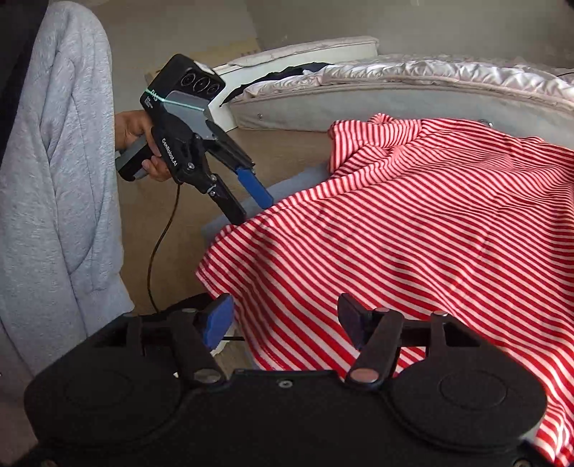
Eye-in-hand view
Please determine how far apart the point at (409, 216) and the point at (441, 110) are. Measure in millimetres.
498
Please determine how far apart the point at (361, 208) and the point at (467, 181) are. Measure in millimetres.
148
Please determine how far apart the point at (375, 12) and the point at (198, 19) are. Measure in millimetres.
2442
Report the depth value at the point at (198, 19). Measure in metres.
2.737
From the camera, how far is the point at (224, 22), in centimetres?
292.9
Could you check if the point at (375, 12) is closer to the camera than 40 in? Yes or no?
No.
